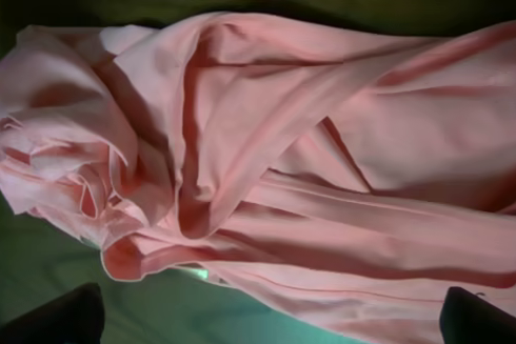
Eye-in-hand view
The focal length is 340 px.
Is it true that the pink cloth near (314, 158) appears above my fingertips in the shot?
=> Yes.
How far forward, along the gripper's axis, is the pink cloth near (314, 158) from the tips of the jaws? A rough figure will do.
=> Approx. 12 centimetres.
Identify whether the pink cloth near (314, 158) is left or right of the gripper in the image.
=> Right.
